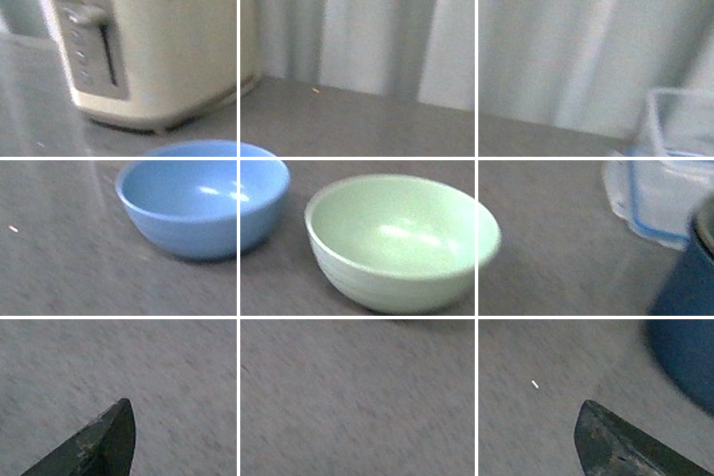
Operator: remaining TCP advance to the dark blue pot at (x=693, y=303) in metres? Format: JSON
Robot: {"estimate_m": 0.197}
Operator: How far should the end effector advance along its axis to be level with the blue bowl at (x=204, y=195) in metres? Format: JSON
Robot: {"estimate_m": 0.386}
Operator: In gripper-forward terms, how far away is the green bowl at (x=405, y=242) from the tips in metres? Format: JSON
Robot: {"estimate_m": 0.323}
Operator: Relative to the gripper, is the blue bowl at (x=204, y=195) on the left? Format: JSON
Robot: {"estimate": true}
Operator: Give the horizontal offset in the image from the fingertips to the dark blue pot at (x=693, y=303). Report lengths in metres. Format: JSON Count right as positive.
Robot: {"right_m": 0.226}
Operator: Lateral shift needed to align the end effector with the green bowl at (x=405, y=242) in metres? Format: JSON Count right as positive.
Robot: {"right_m": 0.075}
